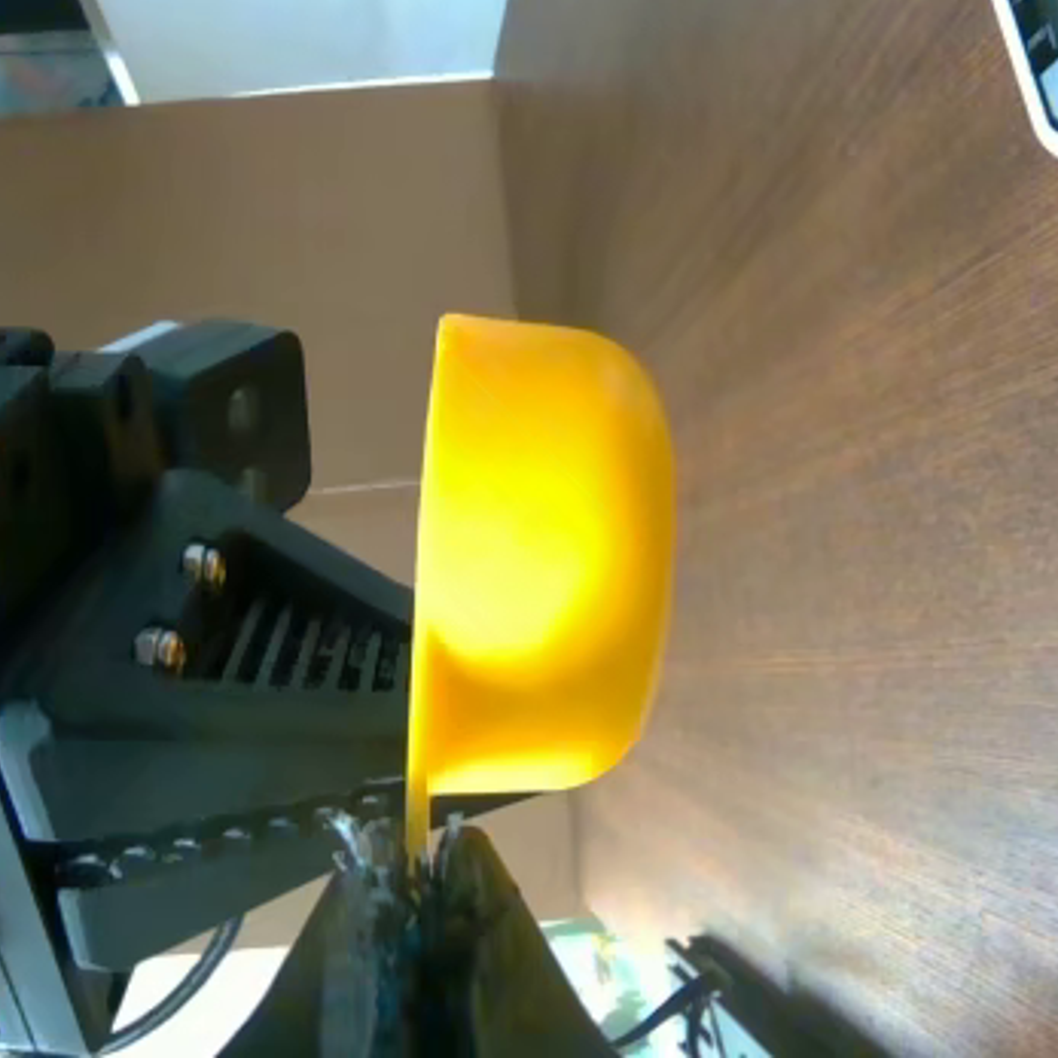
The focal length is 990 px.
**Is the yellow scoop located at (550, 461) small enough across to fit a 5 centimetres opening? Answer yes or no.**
yes

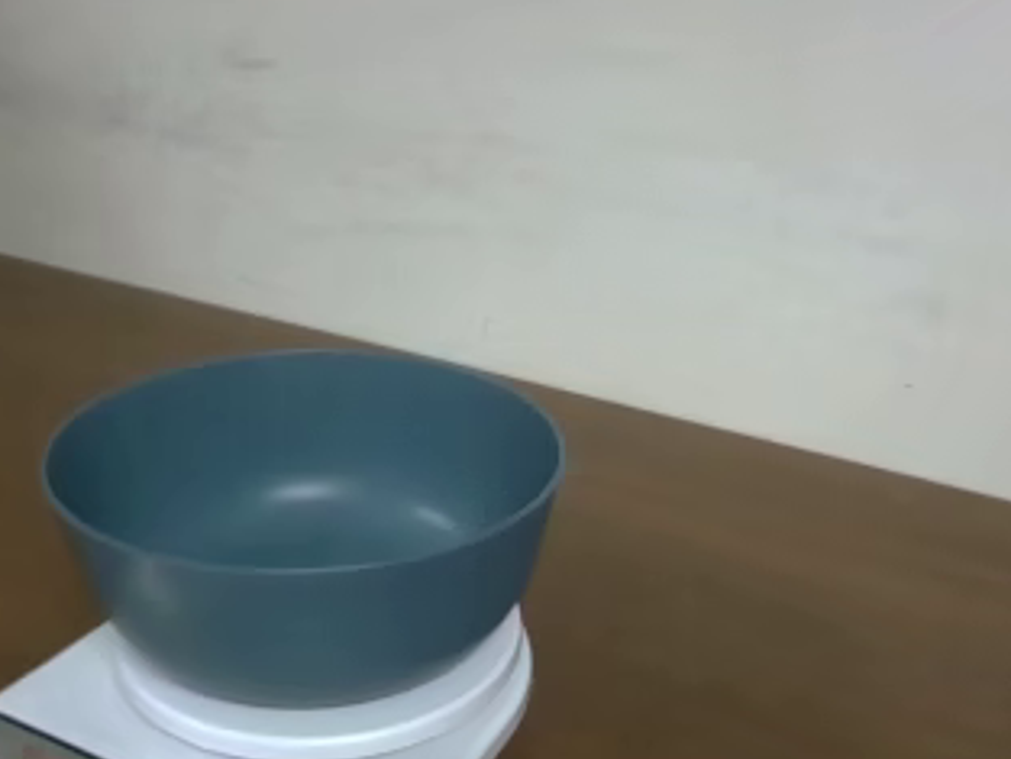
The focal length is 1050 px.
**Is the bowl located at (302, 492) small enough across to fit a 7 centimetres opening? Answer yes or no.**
no

